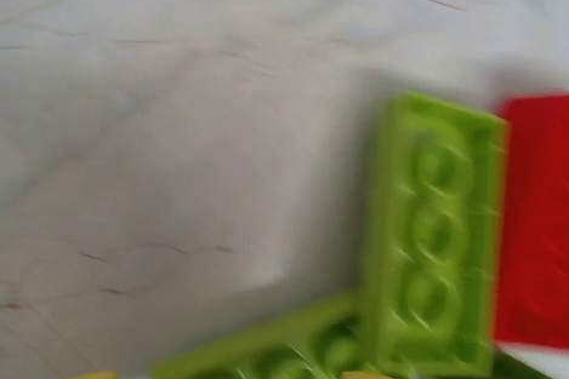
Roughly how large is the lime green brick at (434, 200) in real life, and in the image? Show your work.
True size ≈ 6.4 cm
Opposite edges: (422, 372), (441, 101)
Size in the image = √((441 - 422)² + (372 - 101)²) = 272 px
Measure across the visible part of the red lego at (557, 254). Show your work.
True size ≈ 6.5 cm
Opposite edges: (556, 347), (561, 94)
Size in the image = √((561 - 556)² + (347 - 94)²) = 253 px
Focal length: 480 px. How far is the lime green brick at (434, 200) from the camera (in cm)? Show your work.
Depth = focal length × true size / size in the image = 480 × 6.4 / 272 = 11.3 cm
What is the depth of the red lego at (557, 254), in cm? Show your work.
Depth = focal length × true size / size in the image = 480 × 6.5 / 253 = 12.3 cm
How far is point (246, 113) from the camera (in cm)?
11.4
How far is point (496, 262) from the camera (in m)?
0.119
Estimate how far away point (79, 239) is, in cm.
10.8
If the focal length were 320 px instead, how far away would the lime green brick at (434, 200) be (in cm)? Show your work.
Depth = focal length × true size / size in the image = 320 × 6.4 / 272 = 7.5 cm
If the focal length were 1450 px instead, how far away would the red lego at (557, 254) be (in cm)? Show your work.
Depth = focal length × true size / size in the image = 1450 × 6.5 / 253 = 37.3 cm
